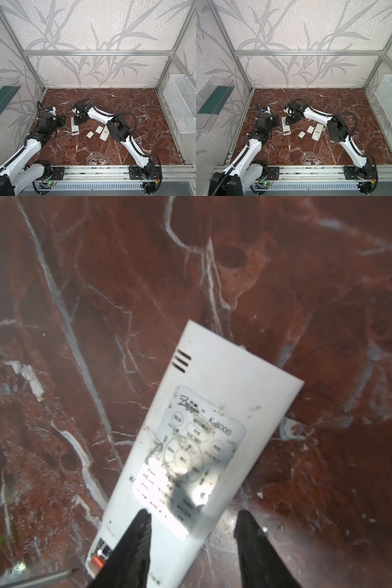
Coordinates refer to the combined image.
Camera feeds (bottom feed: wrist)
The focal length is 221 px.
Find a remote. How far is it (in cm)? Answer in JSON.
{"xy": [211, 387], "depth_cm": 9.3}
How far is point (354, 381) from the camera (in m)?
0.087
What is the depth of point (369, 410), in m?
0.086
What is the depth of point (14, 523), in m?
0.194
